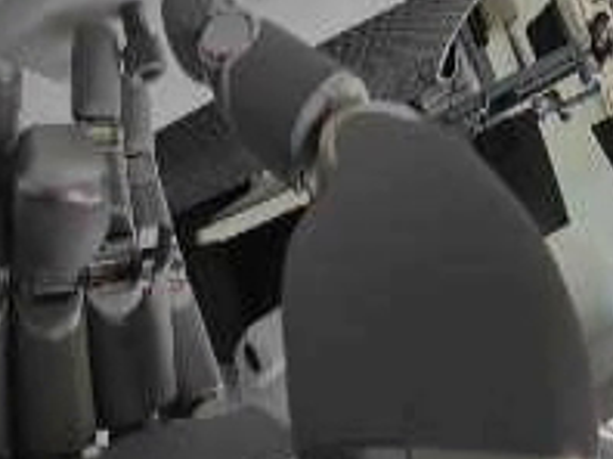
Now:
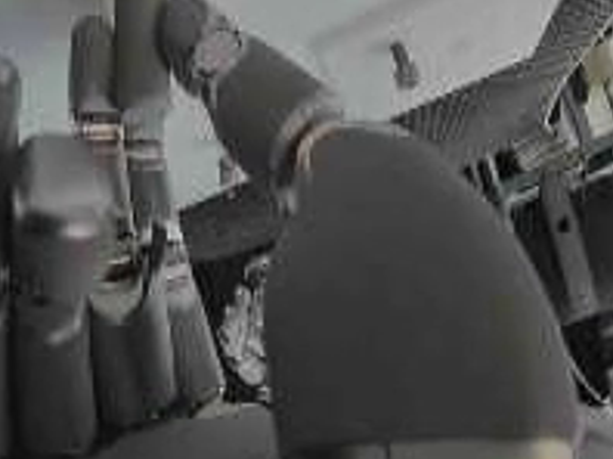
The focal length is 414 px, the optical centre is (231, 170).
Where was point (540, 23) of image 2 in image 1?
out of view
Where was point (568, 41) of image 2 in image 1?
out of view
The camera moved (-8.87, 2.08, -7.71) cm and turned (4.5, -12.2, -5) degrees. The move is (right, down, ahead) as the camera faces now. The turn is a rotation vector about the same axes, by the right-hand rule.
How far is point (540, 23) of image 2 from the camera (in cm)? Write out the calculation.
In image 1: out of view, so can't triangulate
Depth ~ 24.1 cm
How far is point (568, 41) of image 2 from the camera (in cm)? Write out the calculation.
In image 1: out of view, so can't triangulate
Depth ~ 29.2 cm
